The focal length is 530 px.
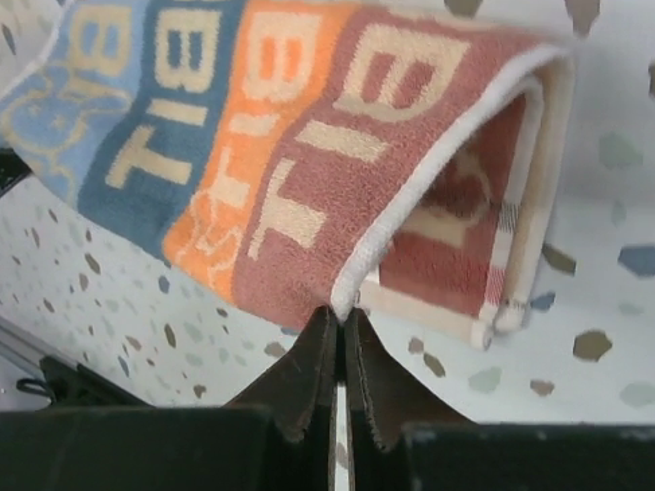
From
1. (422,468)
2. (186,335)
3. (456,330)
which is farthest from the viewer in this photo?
(186,335)

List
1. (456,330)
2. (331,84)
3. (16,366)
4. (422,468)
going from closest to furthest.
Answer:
(422,468), (331,84), (456,330), (16,366)

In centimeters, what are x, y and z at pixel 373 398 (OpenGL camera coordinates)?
(0.7, -2.4, -8.3)

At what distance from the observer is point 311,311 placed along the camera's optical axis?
14.9 cm

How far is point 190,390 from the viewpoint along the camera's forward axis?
415 mm

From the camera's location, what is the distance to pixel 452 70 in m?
0.155

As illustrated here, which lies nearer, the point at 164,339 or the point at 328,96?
the point at 328,96

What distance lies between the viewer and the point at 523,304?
0.207m

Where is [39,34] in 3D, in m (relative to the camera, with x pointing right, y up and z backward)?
(-0.195, 0.143, -0.366)

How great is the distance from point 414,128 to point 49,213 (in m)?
0.401

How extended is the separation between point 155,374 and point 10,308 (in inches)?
11.11

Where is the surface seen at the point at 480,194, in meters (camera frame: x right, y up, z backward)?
(0.056, 0.019, -0.193)

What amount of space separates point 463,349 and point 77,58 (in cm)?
24.7

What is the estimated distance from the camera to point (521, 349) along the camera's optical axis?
22.0cm

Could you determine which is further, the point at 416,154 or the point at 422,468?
the point at 416,154

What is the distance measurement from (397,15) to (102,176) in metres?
0.157

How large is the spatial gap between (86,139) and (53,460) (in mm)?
254

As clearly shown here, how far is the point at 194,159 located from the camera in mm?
235

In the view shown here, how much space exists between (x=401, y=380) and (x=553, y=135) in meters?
0.122

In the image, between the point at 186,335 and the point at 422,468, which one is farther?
the point at 186,335

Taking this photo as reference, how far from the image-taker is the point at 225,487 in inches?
1.21

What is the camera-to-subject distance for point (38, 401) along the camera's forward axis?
0.670 meters

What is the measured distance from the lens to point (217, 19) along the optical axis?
0.749ft
